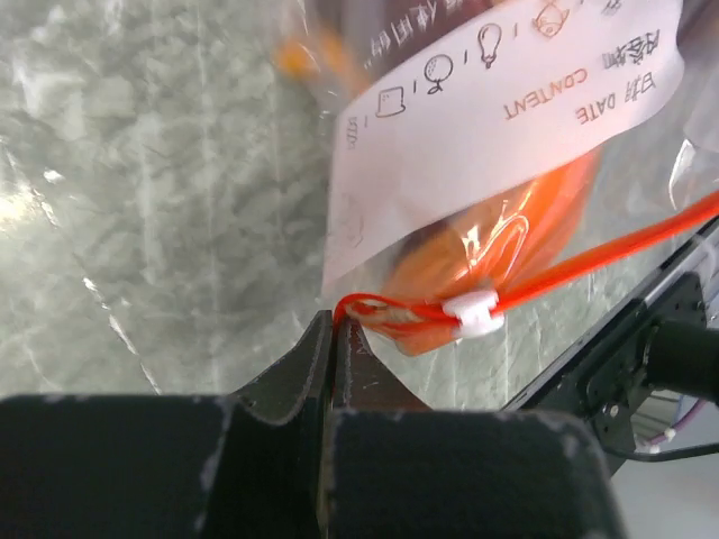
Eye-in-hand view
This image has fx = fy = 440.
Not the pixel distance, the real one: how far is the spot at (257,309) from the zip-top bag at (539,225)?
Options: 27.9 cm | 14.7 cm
14.7 cm
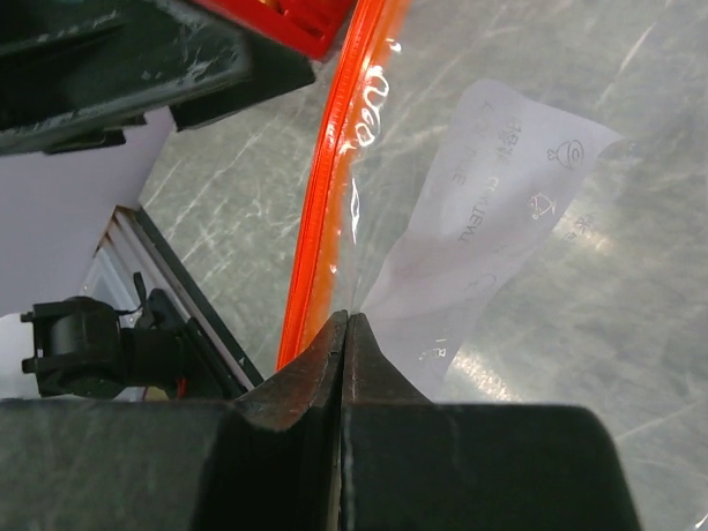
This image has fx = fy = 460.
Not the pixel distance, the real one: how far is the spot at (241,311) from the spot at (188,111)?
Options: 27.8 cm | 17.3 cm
27.8 cm
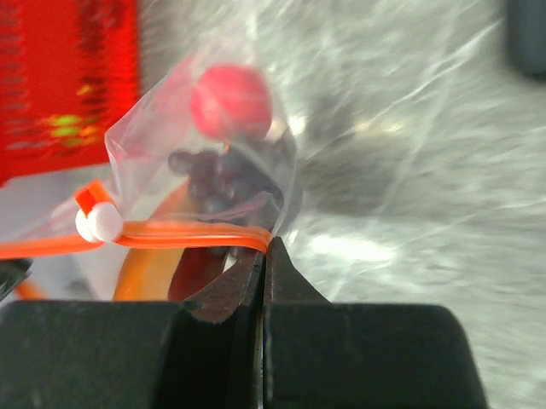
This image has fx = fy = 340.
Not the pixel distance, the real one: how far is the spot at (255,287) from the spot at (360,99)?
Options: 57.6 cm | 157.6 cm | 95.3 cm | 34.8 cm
34.8 cm
